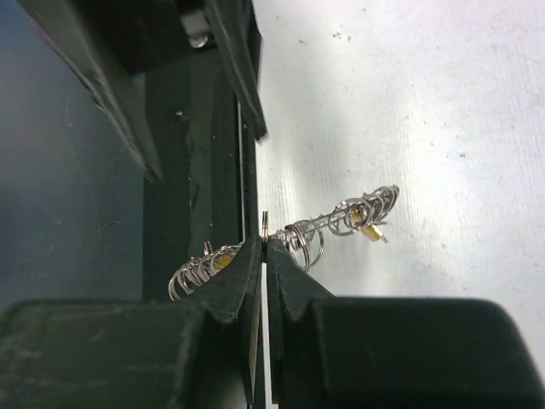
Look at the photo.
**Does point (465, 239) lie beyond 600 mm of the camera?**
nope

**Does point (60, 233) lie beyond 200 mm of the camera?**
yep

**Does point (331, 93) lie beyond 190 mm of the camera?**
yep

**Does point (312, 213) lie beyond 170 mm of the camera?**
yep

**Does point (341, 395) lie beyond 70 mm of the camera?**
nope

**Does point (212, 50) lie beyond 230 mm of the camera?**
yep

